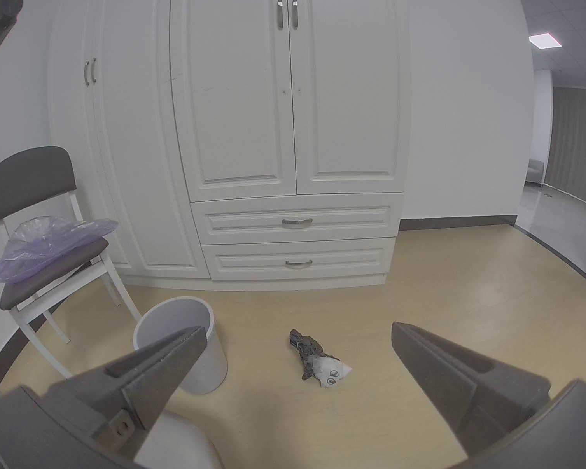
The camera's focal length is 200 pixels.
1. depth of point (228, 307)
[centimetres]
About 82.4 cm from the camera.
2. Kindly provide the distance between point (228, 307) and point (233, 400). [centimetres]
I get 39.8 cm.
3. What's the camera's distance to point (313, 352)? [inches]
Estimated at 20.7 in.
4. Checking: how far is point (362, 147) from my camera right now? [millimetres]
612 mm.
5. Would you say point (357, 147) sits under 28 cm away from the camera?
No
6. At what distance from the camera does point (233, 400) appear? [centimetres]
Estimated at 48.0 cm.
